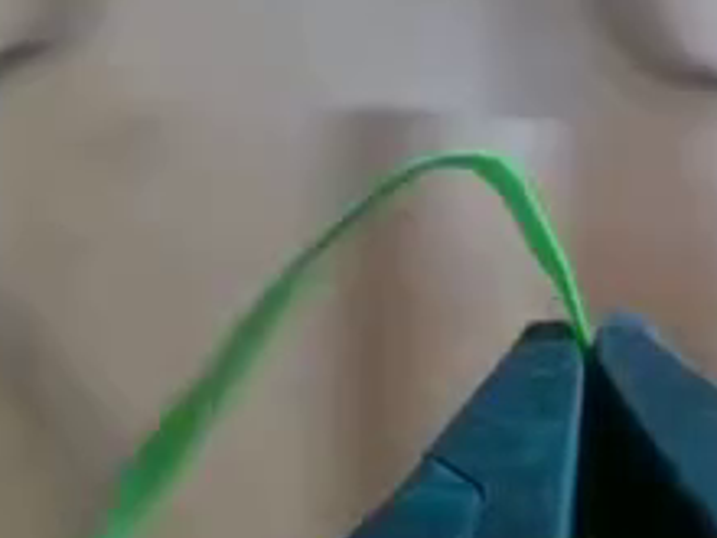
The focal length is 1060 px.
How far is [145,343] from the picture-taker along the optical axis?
0.191 metres

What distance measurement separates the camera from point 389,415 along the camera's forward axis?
0.633 ft

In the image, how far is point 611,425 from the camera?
84 mm

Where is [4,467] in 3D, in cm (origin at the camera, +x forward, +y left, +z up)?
(18.3, 5.7, -3.2)

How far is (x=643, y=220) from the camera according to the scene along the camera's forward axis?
20.8 cm

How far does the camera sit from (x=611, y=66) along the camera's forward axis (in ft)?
0.704

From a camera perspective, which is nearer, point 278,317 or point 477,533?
point 477,533

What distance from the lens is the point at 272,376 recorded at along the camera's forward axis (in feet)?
0.631

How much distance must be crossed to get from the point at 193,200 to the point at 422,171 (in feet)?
0.140

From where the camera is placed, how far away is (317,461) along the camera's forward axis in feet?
0.623

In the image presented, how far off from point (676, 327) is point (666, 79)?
5.3cm

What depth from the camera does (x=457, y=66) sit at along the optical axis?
210mm

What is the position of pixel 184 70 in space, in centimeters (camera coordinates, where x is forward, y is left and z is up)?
(20.2, 3.2, 3.8)

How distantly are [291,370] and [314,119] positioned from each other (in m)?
0.048

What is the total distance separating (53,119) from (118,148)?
1.3cm

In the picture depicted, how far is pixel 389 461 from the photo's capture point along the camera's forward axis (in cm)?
19.1

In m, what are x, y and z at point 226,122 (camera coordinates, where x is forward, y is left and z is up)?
(0.201, 0.024, 0.028)

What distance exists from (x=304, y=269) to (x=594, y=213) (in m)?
0.058

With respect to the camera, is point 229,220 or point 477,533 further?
point 229,220
